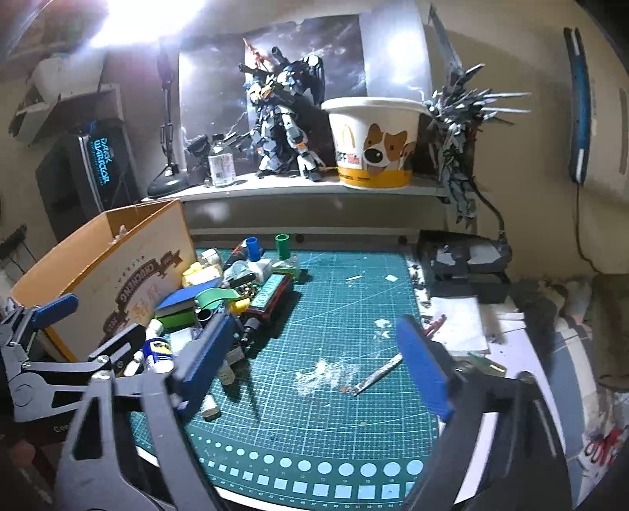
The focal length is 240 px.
Report the depth value at point <141, 299>. I need it in cm. Leave out the unit.
30.5
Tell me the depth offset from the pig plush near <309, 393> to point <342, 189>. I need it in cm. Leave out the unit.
not in this picture
Locate the mat and estimate the distance from the camera (cm).
<334, 432>, 19.5cm
Of point <446, 309> and point <214, 111>, which one is farther from the camera?
point <214, 111>
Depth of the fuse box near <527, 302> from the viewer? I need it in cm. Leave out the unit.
not in the image
